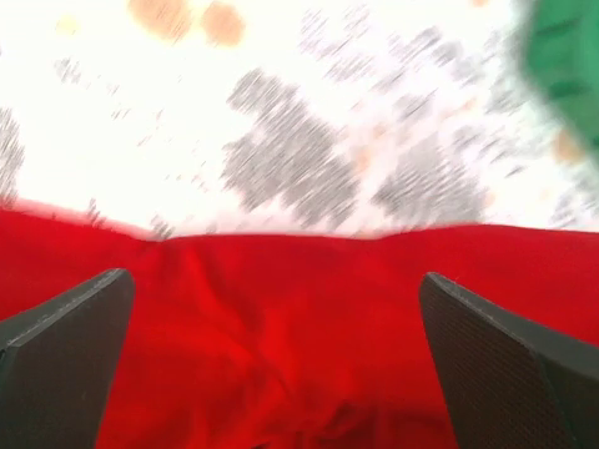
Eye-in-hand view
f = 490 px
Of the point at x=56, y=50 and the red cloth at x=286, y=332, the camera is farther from the red cloth at x=286, y=332.
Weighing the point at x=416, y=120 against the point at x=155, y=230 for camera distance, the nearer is the point at x=155, y=230.
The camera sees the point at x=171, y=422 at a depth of 263 mm.
